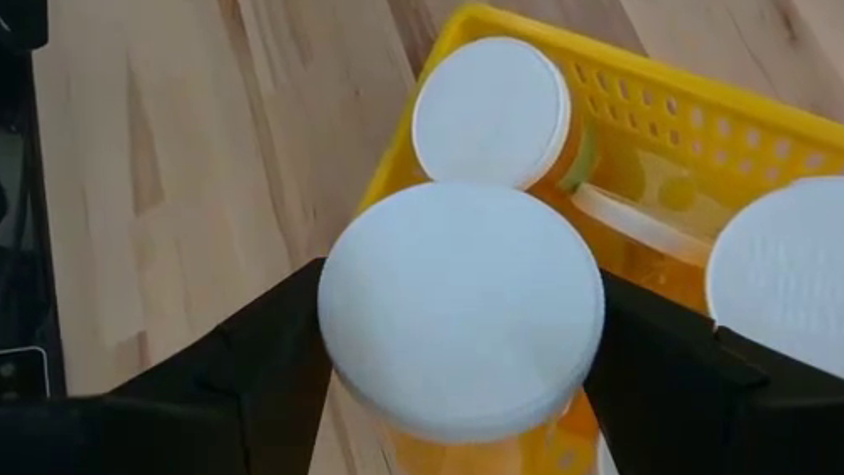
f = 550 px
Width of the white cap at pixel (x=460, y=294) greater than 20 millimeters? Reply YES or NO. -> YES.
